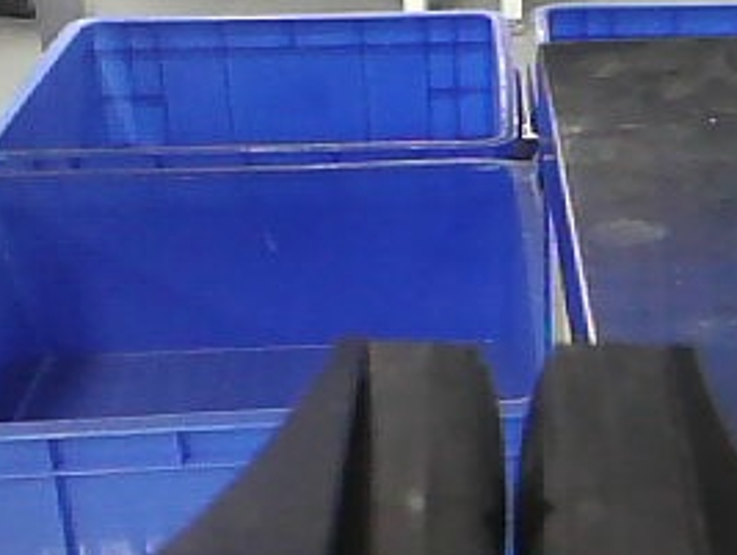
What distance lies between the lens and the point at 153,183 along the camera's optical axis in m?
1.008

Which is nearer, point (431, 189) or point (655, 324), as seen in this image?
point (655, 324)

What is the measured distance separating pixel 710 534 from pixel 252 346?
94.0cm

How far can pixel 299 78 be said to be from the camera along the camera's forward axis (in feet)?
3.958

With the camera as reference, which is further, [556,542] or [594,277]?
[594,277]

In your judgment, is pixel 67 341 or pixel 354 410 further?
pixel 67 341

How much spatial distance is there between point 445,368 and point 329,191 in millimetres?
872

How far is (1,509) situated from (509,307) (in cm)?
43.9

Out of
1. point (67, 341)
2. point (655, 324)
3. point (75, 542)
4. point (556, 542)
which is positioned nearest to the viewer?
point (556, 542)

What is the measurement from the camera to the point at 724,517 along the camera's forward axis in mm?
92

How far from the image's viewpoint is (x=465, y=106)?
122.5 cm

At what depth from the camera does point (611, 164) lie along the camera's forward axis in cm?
48.3

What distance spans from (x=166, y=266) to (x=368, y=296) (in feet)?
0.488

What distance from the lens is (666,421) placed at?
10.1cm

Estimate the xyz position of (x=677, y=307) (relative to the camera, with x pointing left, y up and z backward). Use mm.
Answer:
(-92, -9, -402)

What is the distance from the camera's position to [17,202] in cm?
99.2

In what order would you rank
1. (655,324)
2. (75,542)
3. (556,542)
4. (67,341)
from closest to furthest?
(556,542)
(655,324)
(75,542)
(67,341)

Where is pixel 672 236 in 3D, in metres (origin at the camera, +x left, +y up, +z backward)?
(-0.098, 0.013, -0.435)

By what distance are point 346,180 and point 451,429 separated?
0.873 metres

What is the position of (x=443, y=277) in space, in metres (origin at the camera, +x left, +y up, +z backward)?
(-0.056, 0.000, -1.019)

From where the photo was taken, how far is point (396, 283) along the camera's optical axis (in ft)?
3.305

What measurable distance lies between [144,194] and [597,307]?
0.628 m

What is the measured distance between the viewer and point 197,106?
1248 mm
